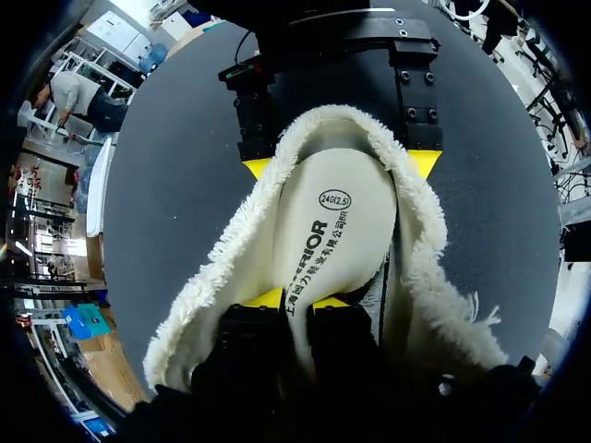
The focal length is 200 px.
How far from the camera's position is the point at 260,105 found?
0.102 metres

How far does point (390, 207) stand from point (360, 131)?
4.0 centimetres

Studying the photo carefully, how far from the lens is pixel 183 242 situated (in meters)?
0.159

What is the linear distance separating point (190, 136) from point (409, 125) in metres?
0.201

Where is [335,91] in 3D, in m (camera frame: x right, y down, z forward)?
(0.031, -0.102, 0.134)

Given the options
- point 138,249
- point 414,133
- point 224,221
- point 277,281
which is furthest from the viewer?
point 138,249

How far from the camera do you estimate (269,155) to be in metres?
0.112

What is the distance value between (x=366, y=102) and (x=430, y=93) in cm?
6.6

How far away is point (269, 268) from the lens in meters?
0.102

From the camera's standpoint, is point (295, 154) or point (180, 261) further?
point (180, 261)

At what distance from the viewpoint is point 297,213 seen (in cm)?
10.2

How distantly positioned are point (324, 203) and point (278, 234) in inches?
1.14

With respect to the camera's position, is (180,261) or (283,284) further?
(180,261)

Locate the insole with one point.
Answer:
(337, 240)

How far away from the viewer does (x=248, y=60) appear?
89mm

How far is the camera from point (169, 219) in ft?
0.554

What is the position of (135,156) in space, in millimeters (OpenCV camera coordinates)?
(-257, -96, 219)

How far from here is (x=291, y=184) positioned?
10.4cm
